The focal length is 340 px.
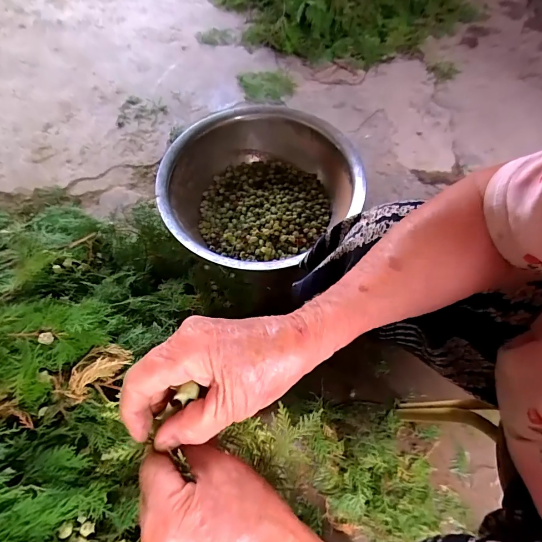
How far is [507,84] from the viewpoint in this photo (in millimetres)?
1127

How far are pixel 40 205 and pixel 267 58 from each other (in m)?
0.85

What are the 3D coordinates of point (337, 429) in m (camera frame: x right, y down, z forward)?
(0.129, 0.307, 0.654)

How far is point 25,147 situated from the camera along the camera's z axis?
0.96 metres

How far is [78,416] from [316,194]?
0.68 m

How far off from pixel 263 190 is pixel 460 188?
62.9 cm

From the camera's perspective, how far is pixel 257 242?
2.589 feet

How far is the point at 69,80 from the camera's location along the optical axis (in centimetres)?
107.7

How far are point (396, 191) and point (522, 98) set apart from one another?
61.1cm

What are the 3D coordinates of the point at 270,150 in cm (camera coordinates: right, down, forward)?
(-0.1, -31.7, 89.2)

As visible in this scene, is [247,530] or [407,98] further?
[407,98]

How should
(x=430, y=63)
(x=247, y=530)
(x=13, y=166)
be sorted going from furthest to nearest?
(x=430, y=63), (x=13, y=166), (x=247, y=530)

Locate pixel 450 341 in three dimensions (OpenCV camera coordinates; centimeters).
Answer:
(20.5, 8.1, 38.8)

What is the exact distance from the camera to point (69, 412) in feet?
1.38

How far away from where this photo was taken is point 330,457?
0.63 m

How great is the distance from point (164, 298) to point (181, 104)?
704 millimetres

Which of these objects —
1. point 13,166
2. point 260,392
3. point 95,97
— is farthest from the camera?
point 95,97

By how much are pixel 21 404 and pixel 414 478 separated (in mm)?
634

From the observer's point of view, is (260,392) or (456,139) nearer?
(260,392)

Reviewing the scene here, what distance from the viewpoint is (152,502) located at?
0.18 m

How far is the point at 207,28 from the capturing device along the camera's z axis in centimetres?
116.9

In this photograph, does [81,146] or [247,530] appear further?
[81,146]

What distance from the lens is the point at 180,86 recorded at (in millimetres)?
1079
